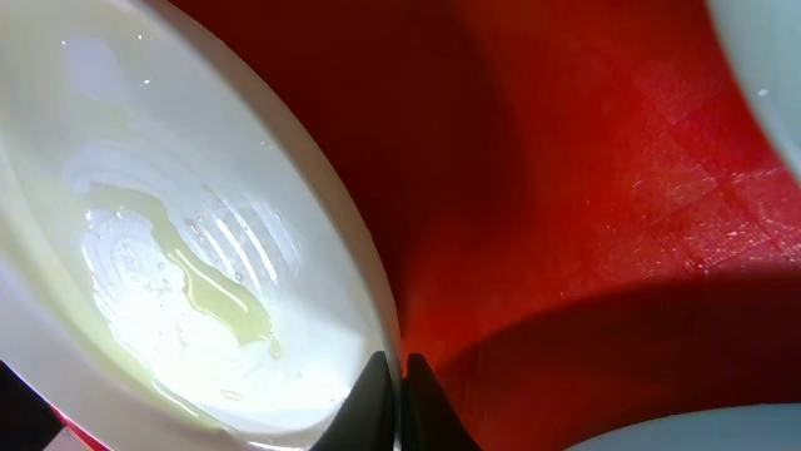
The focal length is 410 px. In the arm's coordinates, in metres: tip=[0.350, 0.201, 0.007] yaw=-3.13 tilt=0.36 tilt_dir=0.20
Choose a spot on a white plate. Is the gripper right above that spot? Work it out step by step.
White plate: at (140, 113)
Where the gripper would land: (412, 338)
Error right in the picture ≈ -0.073 m
Error up in the picture ≈ 0.052 m
Picture right, in the arm's axes = (cos(yaw), sin(yaw)) = (cos(-3.13), sin(-3.13)) = (-1.000, -0.012)
Picture up, in the arm's axes = (-sin(yaw), cos(yaw)) = (0.012, -1.000)
Move = error right · picture right + error up · picture up = -0.073 · (-1.000, -0.012) + 0.052 · (0.012, -1.000) = (0.074, -0.051) m
Goal = tip + move = (0.350, 0.201) + (0.074, -0.051) = (0.424, 0.150) m
Length of the move = √(0.074² + (-0.051)²) = 0.090 m
Lined up (within 0.02 m)? 0.090 ≥ 0.02, so no
